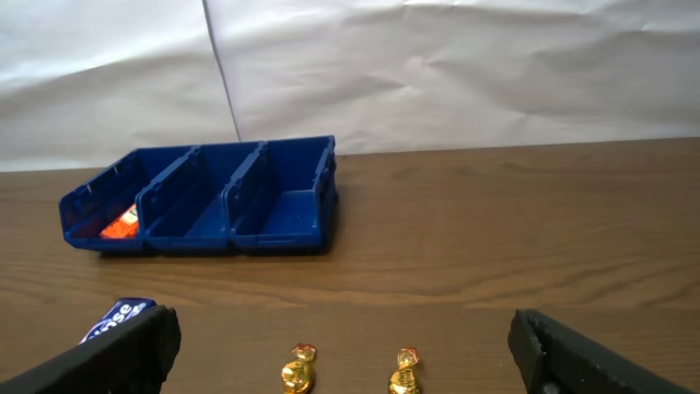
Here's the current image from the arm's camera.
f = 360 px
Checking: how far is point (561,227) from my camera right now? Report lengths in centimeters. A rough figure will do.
Around 39 centimeters.
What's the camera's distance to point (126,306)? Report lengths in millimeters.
Around 320 millimeters.
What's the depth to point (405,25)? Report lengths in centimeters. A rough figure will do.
Around 50 centimeters.
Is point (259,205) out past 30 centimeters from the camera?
Yes.
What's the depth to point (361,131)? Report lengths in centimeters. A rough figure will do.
Around 59 centimeters.
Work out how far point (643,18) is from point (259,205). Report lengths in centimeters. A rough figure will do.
Around 56 centimeters.
